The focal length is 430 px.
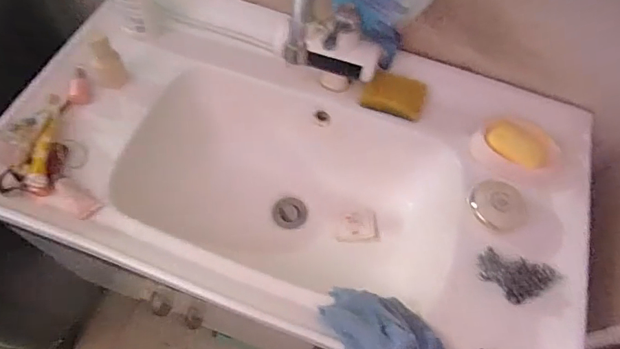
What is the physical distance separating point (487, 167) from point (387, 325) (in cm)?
30.3

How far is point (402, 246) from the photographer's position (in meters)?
0.69

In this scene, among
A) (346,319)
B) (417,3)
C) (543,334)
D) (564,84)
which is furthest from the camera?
(564,84)

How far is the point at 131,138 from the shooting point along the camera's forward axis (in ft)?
2.04

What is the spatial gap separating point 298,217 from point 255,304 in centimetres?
21.6

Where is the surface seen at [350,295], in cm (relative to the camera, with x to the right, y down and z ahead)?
(4.9, 14.6, 52.3)

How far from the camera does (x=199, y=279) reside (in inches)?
21.44

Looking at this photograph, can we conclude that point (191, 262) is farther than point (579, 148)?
No

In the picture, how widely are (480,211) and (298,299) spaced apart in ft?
0.87

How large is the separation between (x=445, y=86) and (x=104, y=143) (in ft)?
1.64

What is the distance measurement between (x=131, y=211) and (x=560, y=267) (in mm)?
591

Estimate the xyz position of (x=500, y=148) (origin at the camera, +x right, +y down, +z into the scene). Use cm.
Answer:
(27.7, -3.7, 63.1)

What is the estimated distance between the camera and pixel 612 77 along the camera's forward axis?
605mm

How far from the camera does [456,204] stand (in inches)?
25.69

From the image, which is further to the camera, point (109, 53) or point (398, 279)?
point (398, 279)

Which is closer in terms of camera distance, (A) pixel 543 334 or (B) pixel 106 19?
(A) pixel 543 334

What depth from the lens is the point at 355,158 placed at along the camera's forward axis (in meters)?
0.71

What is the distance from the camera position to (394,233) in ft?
2.29

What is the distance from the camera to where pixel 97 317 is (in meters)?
1.20

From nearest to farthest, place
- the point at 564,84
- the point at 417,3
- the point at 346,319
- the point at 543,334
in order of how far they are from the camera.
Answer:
the point at 346,319
the point at 543,334
the point at 417,3
the point at 564,84

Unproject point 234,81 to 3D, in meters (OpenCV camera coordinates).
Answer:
(-0.119, -0.146, 0.680)

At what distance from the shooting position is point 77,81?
0.64m

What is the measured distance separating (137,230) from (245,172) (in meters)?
0.21
